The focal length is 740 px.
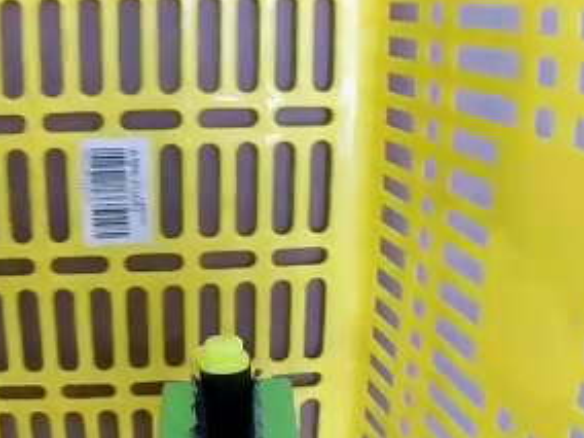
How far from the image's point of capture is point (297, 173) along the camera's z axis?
28.0cm

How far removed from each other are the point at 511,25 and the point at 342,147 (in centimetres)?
10.1

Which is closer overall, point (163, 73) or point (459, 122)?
point (459, 122)

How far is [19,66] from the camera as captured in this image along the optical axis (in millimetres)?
246

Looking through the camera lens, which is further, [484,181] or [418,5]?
[418,5]

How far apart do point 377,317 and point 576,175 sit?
5.21 inches

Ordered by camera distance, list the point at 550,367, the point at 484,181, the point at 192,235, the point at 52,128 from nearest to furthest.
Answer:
the point at 550,367, the point at 484,181, the point at 52,128, the point at 192,235

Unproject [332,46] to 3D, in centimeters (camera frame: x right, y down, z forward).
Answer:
(1.5, -6.4, 26.9)

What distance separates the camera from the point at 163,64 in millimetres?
258

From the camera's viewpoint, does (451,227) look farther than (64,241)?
No

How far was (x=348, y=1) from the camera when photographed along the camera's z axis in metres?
0.265

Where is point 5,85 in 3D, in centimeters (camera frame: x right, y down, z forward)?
(-10.1, -4.8, 24.7)

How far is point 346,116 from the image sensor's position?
0.277m

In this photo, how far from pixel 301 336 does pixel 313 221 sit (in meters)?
0.049

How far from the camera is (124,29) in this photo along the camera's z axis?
0.252m

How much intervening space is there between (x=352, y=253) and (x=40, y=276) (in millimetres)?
122

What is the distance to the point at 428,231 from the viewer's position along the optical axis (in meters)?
0.245

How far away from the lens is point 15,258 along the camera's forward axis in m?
0.265

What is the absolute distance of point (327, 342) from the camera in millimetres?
302

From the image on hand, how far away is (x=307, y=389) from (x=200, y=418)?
6.96 inches

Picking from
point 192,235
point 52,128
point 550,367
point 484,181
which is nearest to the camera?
point 550,367

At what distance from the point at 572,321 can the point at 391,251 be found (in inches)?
4.06

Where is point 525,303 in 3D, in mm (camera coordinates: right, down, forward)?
(64, 23, 195)
